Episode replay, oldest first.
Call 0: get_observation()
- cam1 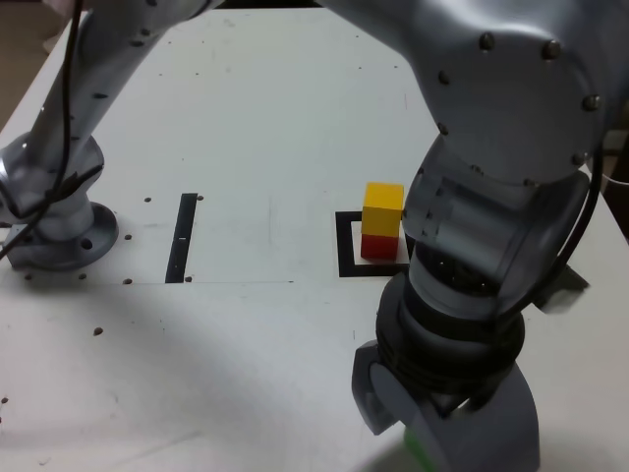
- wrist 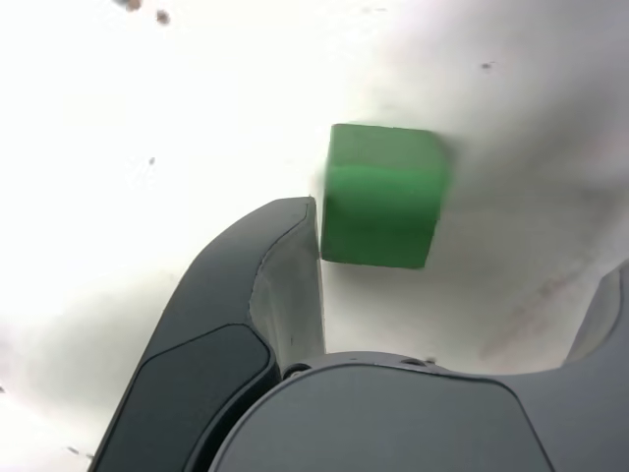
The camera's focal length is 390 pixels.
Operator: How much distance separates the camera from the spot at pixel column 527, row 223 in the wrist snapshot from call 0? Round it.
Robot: Roughly 17 cm.
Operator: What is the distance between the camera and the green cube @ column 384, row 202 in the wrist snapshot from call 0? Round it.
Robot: Roughly 12 cm.
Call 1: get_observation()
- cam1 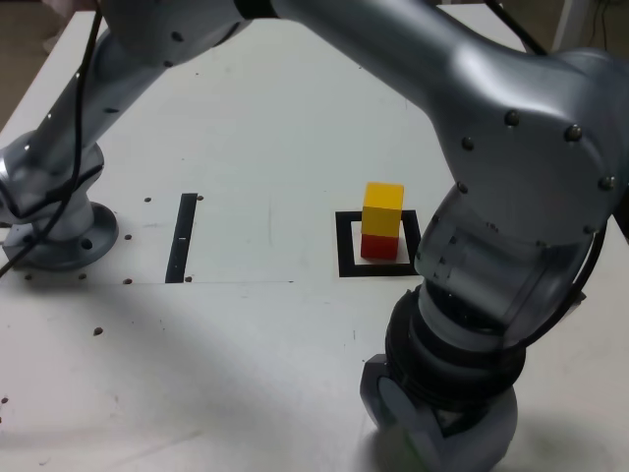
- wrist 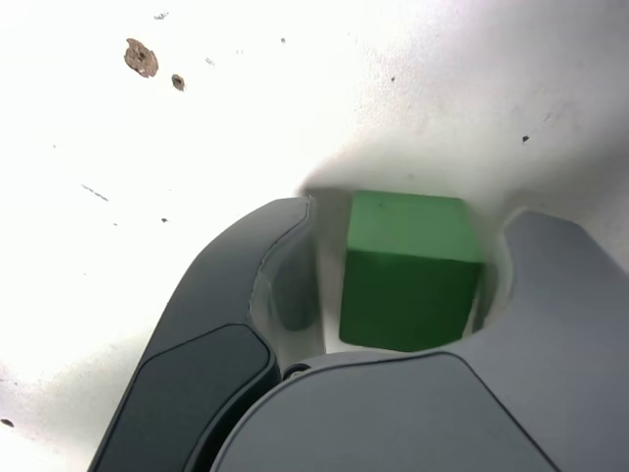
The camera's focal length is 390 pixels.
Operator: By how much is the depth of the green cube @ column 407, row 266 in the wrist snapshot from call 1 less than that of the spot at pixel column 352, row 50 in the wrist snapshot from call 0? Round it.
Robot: 3 cm.
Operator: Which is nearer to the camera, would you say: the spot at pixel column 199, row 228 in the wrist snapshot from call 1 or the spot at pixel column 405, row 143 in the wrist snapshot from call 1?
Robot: The spot at pixel column 405, row 143 in the wrist snapshot from call 1.
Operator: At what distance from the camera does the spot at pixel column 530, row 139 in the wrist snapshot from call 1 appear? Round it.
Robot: Roughly 13 cm.
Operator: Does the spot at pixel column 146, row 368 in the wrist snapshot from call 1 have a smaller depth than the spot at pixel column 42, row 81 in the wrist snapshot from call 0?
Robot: Yes.
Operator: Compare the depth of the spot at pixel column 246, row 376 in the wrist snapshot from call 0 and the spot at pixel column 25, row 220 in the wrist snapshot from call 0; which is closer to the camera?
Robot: The spot at pixel column 246, row 376 in the wrist snapshot from call 0.
